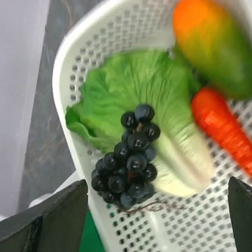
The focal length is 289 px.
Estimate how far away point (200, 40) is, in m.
0.270
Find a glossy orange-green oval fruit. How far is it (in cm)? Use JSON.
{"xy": [215, 34], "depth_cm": 26.5}
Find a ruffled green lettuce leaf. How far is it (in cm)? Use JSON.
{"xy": [142, 89], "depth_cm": 27.9}
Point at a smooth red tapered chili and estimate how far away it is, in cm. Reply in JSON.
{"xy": [234, 140], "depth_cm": 30.5}
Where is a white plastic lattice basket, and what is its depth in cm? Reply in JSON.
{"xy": [58, 81], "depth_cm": 33.6}
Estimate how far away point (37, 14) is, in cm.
44.1
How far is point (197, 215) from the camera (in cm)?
37.1
